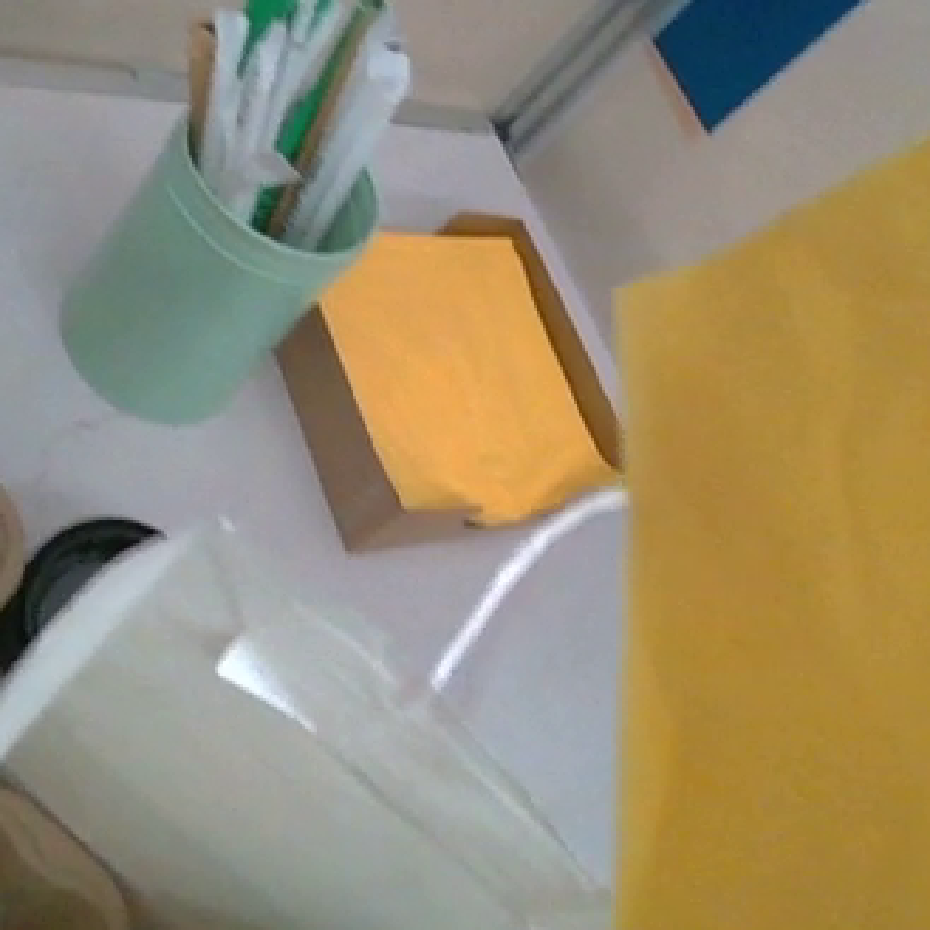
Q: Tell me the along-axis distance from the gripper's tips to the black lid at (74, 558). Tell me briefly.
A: Approximately 13.5 inches.
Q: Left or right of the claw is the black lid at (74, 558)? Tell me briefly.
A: Looks like left.
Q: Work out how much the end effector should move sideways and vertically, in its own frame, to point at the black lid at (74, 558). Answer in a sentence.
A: Move the gripper 5.5 inches to the left and 7.6 inches down.
